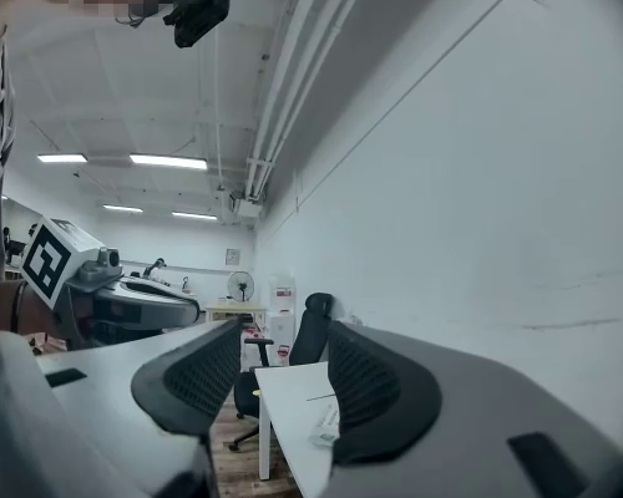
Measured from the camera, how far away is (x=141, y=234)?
14.255 ft

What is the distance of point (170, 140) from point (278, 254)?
110.26 inches

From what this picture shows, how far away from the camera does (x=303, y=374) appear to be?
876 millimetres

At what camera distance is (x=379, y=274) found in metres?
0.990

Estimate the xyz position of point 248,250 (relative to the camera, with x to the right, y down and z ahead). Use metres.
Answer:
(-1.925, 0.073, 5.573)

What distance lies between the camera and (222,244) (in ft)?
17.330

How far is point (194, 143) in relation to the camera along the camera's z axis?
2.605 metres

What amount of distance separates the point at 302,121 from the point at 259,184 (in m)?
1.199

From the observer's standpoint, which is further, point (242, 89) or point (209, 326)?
point (242, 89)

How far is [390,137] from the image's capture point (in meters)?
0.906

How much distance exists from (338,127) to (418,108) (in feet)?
2.779

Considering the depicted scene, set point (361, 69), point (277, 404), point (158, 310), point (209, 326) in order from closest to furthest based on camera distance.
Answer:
point (209, 326) < point (158, 310) < point (277, 404) < point (361, 69)

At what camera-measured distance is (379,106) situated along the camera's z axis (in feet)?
3.126

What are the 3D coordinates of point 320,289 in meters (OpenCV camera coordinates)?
(0.083, 0.345, 1.607)

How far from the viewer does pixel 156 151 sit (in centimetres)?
255.0

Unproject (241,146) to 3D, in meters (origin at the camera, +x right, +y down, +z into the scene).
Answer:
(-1.206, -1.814, 2.872)

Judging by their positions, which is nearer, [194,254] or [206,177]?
[206,177]

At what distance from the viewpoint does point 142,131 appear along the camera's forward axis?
205.0 cm

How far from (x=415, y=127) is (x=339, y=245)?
88.6cm

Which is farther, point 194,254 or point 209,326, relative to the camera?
point 194,254

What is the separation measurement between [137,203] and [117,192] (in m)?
0.671

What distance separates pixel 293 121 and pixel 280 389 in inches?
78.84

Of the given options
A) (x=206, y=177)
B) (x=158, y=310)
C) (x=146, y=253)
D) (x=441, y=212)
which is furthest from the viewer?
(x=146, y=253)
